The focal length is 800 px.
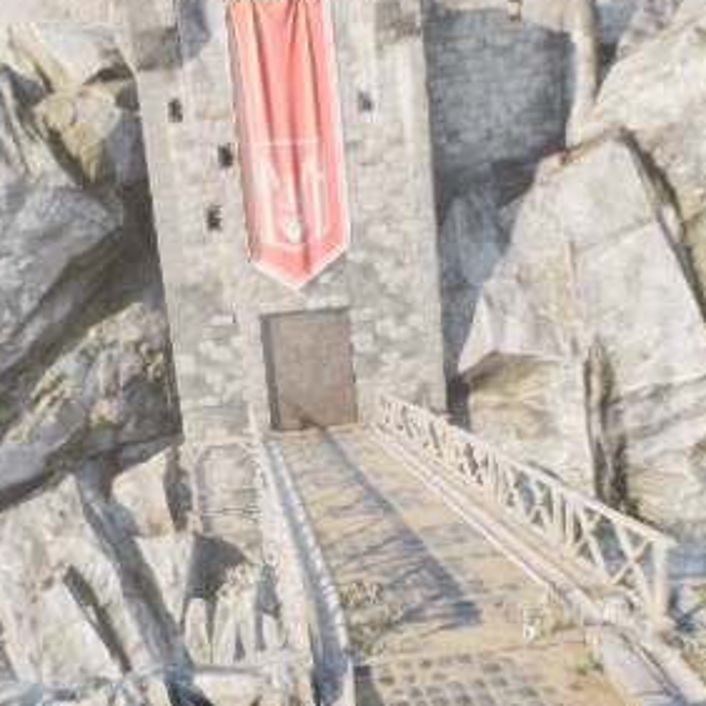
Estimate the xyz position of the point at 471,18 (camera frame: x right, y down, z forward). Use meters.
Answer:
(3.78, -11.19, 30.76)

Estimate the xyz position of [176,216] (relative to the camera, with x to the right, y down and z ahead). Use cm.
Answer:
(-585, -428, 2644)

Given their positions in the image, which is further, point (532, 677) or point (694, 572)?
point (694, 572)

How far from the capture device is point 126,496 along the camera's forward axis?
89.0ft

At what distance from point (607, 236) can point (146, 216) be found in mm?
15654

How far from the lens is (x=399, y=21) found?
88.9 feet

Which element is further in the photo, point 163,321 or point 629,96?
point 629,96

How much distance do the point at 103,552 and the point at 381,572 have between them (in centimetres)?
1527

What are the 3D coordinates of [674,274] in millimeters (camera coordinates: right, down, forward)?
(9723, -2164, 27230)

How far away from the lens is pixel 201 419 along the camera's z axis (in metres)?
26.9

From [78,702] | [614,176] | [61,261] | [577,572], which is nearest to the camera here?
[78,702]

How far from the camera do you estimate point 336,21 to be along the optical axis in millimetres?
27017

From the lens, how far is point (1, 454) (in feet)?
83.0

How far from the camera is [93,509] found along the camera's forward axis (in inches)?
1031

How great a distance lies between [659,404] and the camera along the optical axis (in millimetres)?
26402

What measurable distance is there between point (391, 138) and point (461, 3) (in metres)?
6.44

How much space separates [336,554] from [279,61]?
58.9 ft

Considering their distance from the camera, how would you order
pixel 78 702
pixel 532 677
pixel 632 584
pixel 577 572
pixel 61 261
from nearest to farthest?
pixel 78 702, pixel 532 677, pixel 632 584, pixel 577 572, pixel 61 261

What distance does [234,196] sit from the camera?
26.7m

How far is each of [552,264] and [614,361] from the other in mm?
4037

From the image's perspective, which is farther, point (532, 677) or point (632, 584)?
point (632, 584)

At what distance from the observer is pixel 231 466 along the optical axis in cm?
2718

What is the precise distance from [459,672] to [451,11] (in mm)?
26215
